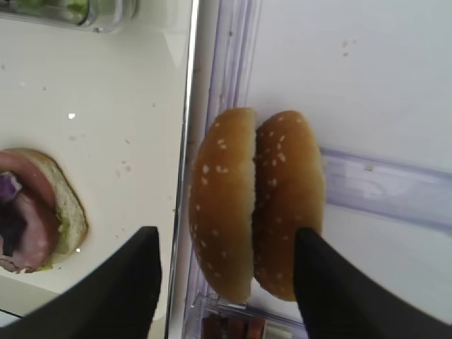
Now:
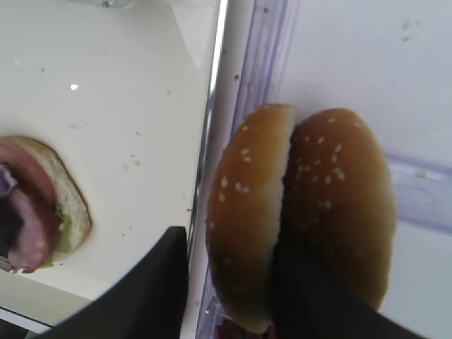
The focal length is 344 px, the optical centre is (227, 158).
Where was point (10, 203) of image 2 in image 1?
[16, 205]
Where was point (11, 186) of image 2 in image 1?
[17, 190]
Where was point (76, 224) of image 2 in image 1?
[74, 227]
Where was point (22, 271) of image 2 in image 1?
[25, 271]
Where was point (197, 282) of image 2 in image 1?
[184, 278]
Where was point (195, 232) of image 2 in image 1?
[179, 228]
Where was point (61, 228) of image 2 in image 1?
[60, 229]
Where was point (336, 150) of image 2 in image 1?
[280, 140]
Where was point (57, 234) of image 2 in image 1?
[57, 235]
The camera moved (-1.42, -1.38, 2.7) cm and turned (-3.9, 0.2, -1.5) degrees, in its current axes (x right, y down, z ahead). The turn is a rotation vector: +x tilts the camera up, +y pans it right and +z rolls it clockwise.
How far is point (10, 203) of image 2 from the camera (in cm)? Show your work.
In image 1: (16, 205)
Lens distortion: small
Corrected for the turn = (16, 205) rotated by (3.9, -0.2, 1.5) degrees = (15, 176)
Parallax in y = 176 - 203 = -27 px
Pixels from centre = 176 - 158 = 18 px
Depth = (focal length · move down - pixels from centre · move ahead) / parallax = (344 · (-1.38) - 18 · 2.7) / (-27) = (-474.72 - 48.6) / (-27) = -523.32 / (-27) = 19.4 cm
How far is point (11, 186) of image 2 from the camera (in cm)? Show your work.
In image 1: (17, 190)
Lens distortion: small
Corrected for the turn = (17, 190) rotated by (3.9, -0.2, 1.5) degrees = (16, 161)
Parallax in y = 161 - 186 = -25 px
Pixels from centre = 161 - 158 = 3 px
Depth = (focal length · move down - pixels from centre · move ahead) / parallax = (344 · (-1.38) - 3 · 2.7) / (-25) = (-474.72 - 8.1) / (-25) = -482.82 / (-25) = 19.3 cm
